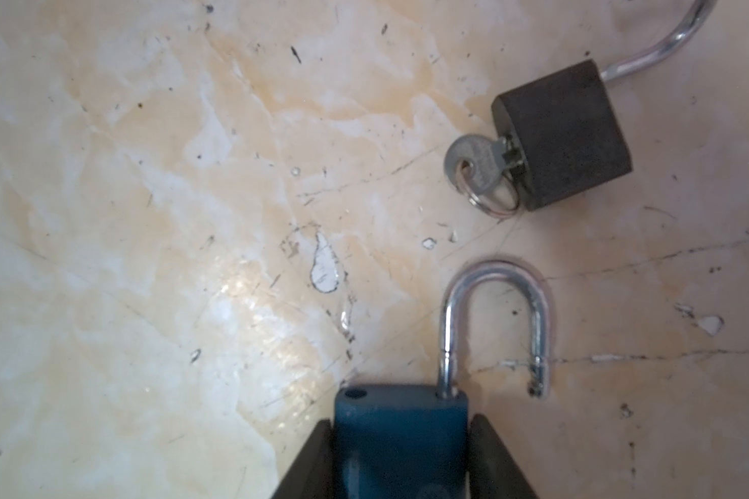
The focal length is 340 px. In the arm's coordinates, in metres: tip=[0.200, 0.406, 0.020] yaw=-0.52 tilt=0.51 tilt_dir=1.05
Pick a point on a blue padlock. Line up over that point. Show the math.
Blue padlock: at (398, 426)
Spot straight below the gripper: (392, 442)
Error right in the image ≈ 0.001 m
Error up in the image ≈ 0.009 m
Image right, in the arm's axes = (cos(yaw), sin(yaw)) = (cos(-0.52), sin(-0.52)) = (0.868, -0.497)
Image up, in the arm's axes = (-sin(yaw), cos(yaw)) = (0.497, 0.868)
Move = error right × image right + error up × image up = 0.001 × (0.868, -0.497) + 0.009 × (0.497, 0.868) = (0.005, 0.007) m
Target = tip + move = (0.200, 0.406) + (0.005, 0.007) = (0.205, 0.413) m
Distance to move = √(0.005² + 0.007²) = 0.009 m
Lined up before moving (within 0.02 m)? 0.009 < 0.02, so yes
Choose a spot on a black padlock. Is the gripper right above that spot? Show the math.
Black padlock: at (560, 150)
Spot straight below the gripper: (392, 442)
Error right in the image ≈ 0.045 m
Error up in the image ≈ 0.075 m
Image right, in the arm's axes = (cos(yaw), sin(yaw)) = (cos(-0.52), sin(-0.52)) = (0.868, -0.497)
Image up, in the arm's axes = (-sin(yaw), cos(yaw)) = (0.497, 0.868)
Move = error right × image right + error up × image up = 0.045 × (0.868, -0.497) + 0.075 × (0.497, 0.868) = (0.076, 0.043) m
Target = tip + move = (0.200, 0.406) + (0.076, 0.043) = (0.276, 0.449) m
Distance to move = √(0.076² + 0.043²) = 0.087 m
Lined up (within 0.02 m)? 0.087 ≥ 0.02, so no
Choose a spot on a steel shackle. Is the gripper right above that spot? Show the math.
Steel shackle: at (503, 270)
Spot straight below the gripper: (392, 442)
Error right in the image ≈ 0.033 m
Error up in the image ≈ 0.044 m
Image right, in the arm's axes = (cos(yaw), sin(yaw)) = (cos(-0.52), sin(-0.52)) = (0.868, -0.497)
Image up, in the arm's axes = (-sin(yaw), cos(yaw)) = (0.497, 0.868)
Move = error right × image right + error up × image up = 0.033 × (0.868, -0.497) + 0.044 × (0.497, 0.868) = (0.051, 0.022) m
Target = tip + move = (0.200, 0.406) + (0.051, 0.022) = (0.251, 0.428) m
Distance to move = √(0.051² + 0.022²) = 0.056 m
Lined up (within 0.02 m)? 0.056 ≥ 0.02, so no
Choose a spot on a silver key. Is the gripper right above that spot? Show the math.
Silver key: at (476, 150)
Spot straight below the gripper: (392, 442)
Error right in the image ≈ 0.024 m
Error up in the image ≈ 0.077 m
Image right, in the arm's axes = (cos(yaw), sin(yaw)) = (cos(-0.52), sin(-0.52)) = (0.868, -0.497)
Image up, in the arm's axes = (-sin(yaw), cos(yaw)) = (0.497, 0.868)
Move = error right × image right + error up × image up = 0.024 × (0.868, -0.497) + 0.077 × (0.497, 0.868) = (0.059, 0.055) m
Target = tip + move = (0.200, 0.406) + (0.059, 0.055) = (0.259, 0.461) m
Distance to move = √(0.059² + 0.055²) = 0.081 m
Lined up (within 0.02 m)? 0.081 ≥ 0.02, so no
